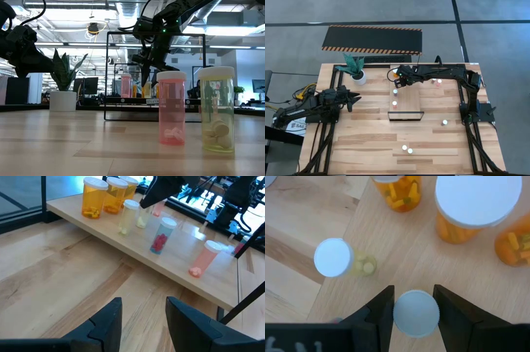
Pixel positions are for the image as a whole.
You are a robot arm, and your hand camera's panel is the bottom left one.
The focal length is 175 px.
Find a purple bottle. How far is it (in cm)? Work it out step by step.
Location: (161, 232)
Edge pixels: (156, 254), (170, 218)
Span in pixels = sqrt((170 - 156)^2 + (254 - 218)^2) = 39 px
Physical span ≈ 6.5 cm
Distance = focal length * physical span / span in pixels = 175 * 6.5 / 39 = 29.2 cm
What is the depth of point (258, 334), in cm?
30.3
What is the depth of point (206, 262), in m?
0.281
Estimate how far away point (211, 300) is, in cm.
27.5
